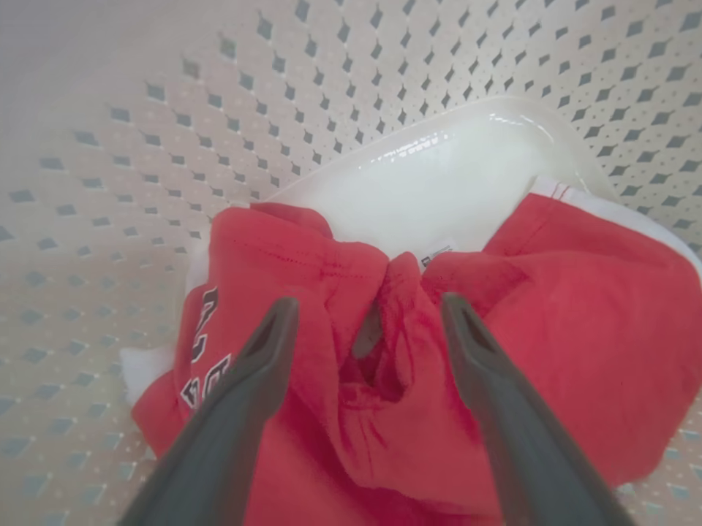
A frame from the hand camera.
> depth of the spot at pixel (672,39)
I'd say 11.2 cm.
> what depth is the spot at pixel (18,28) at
It's about 9.1 cm away.
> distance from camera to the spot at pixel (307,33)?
Somewhere near 14.2 cm.
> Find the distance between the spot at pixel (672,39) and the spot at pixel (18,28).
Roughly 19.7 cm.
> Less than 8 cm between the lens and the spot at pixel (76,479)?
No
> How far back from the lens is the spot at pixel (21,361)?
Around 13.5 cm.
